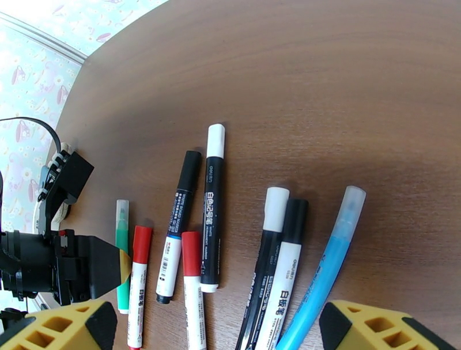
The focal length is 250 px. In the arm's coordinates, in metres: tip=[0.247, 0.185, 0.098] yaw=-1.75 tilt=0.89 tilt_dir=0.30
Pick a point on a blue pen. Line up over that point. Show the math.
Blue pen: at (328, 258)
Where the gripper would land: (283, 292)
Error right in the image: about 0.032 m
Error up in the image: about 0.021 m
Image right, in the arm's axes = (cos(yaw), sin(yaw)) = (cos(-1.75), sin(-1.75)) = (-0.178, -0.984)
Image up, in the arm's axes = (-sin(yaw), cos(yaw)) = (0.984, -0.178)
Move = error right * image right + error up * image up = 0.032 * (-0.178, -0.984) + 0.021 * (0.984, -0.178) = (0.015, -0.035) m
New position = tip + move = (0.247, 0.185) + (0.015, -0.035) = (0.262, 0.150) m
Length of the move = sqrt(0.015^2 + (-0.035)^2) = 0.038 m
Lined up already (within 0.02 m)? 0.038 >= 0.02, so no
